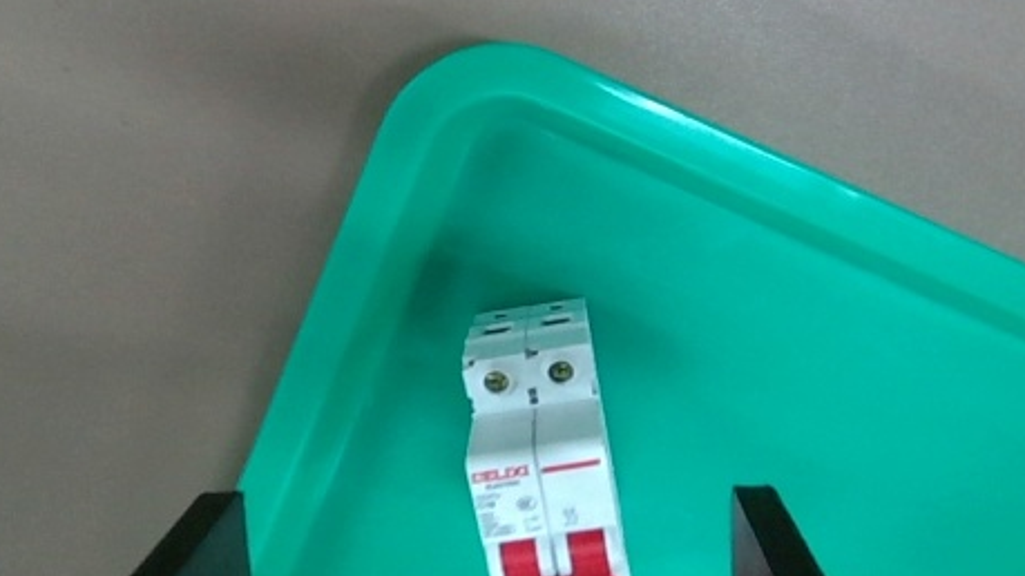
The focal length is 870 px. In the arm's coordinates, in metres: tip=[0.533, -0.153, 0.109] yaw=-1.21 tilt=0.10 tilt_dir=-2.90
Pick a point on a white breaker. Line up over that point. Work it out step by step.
White breaker: pixel (537, 456)
Where the gripper would land: (507, 346)
Offset right in the image: about 0.008 m
Offset up in the image: about -0.018 m
Image right, in the arm's axes = (cos(yaw), sin(yaw)) = (cos(-1.21), sin(-1.21)) = (0.353, -0.936)
Image up, in the arm's axes = (-sin(yaw), cos(yaw)) = (0.936, 0.353)
Move = offset right * image right + offset up * image up = 0.008 * (0.353, -0.936) + (-0.018) * (0.936, 0.353) = (-0.014, -0.014) m
Goal = tip + move = (0.533, -0.153) + (-0.014, -0.014) = (0.519, -0.167) m
Length of the move = sqrt((-0.014)^2 + (-0.014)^2) = 0.01980 m
Lined up to begin with (within 0.02 m)? 0.01980 < 0.02, so yes
